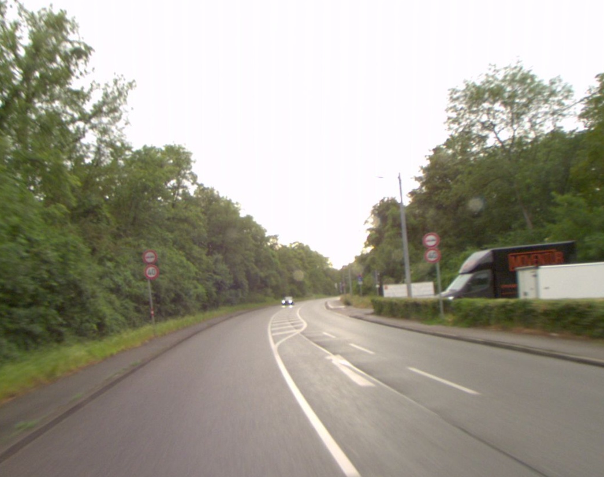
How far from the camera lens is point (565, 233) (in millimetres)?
35582

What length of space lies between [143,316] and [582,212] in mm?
27504

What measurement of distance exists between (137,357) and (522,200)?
36713mm

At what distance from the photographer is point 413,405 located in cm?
796

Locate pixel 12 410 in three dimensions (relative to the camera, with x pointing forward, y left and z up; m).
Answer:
(7.28, 4.49, -2.64)

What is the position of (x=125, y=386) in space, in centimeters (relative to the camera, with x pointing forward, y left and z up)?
(984, 359, -296)

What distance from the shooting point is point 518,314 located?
1672cm

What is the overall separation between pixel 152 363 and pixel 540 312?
35.1 feet

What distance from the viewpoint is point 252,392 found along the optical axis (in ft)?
30.0

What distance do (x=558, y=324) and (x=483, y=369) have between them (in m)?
4.58

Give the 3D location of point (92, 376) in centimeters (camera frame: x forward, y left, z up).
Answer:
(1076, 467, -302)

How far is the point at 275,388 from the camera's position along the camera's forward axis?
30.8 feet

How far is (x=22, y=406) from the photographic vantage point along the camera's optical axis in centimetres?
758

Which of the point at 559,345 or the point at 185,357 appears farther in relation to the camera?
the point at 185,357

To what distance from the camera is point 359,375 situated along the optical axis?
36.1 feet

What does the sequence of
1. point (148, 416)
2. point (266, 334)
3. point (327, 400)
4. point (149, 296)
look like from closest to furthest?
point (148, 416) < point (327, 400) < point (266, 334) < point (149, 296)

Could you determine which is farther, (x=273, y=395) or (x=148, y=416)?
(x=273, y=395)

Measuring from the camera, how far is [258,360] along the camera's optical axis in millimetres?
13828

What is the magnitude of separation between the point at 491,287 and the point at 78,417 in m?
21.3

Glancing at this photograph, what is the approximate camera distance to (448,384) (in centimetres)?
967

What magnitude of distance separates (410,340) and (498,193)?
40702 millimetres

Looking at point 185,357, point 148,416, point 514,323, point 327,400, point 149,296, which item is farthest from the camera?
point 149,296

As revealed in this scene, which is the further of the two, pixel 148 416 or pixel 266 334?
pixel 266 334
